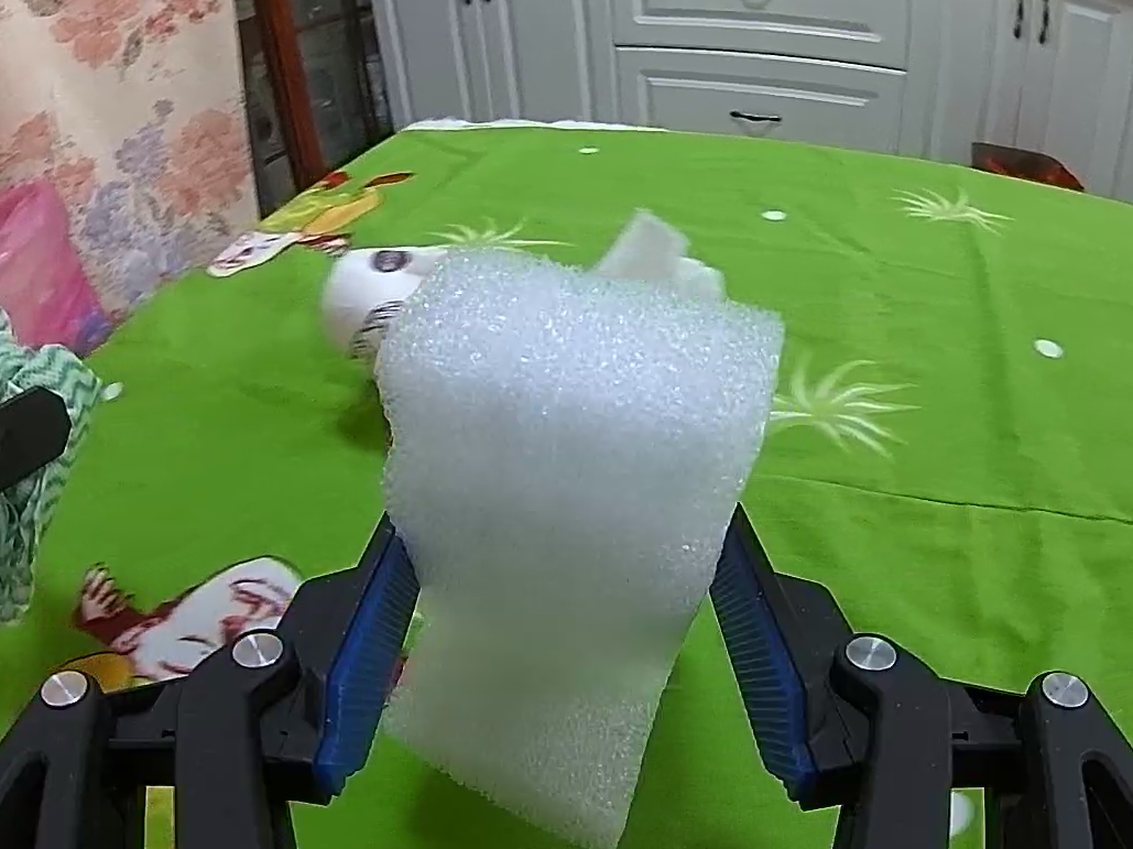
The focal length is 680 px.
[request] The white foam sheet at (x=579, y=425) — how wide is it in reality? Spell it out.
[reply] Five centimetres
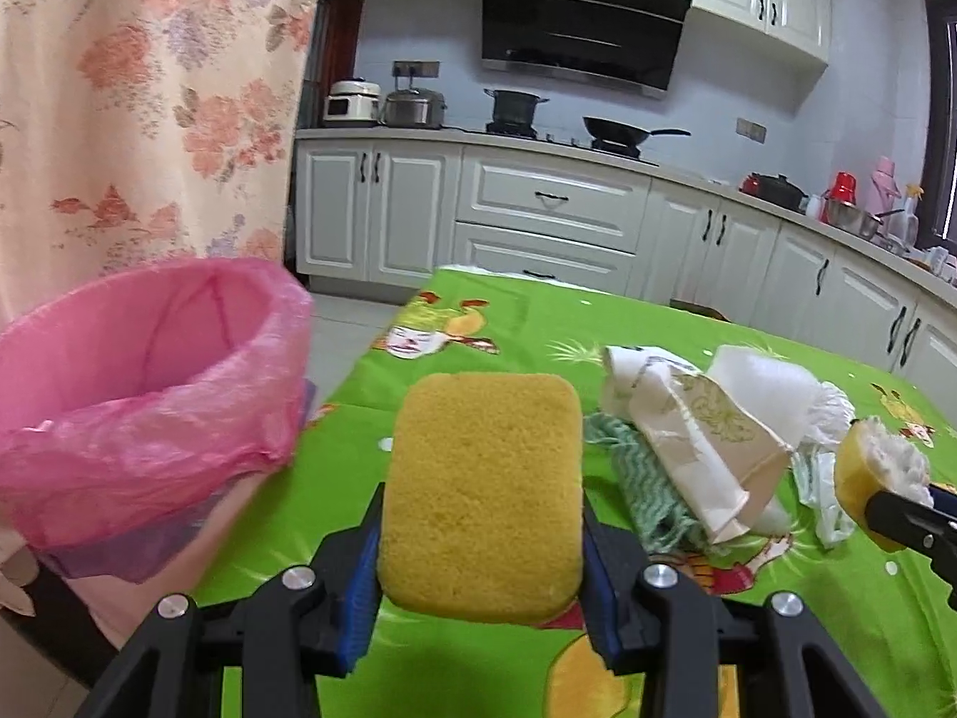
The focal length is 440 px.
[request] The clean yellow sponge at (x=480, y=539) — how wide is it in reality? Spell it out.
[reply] Five centimetres
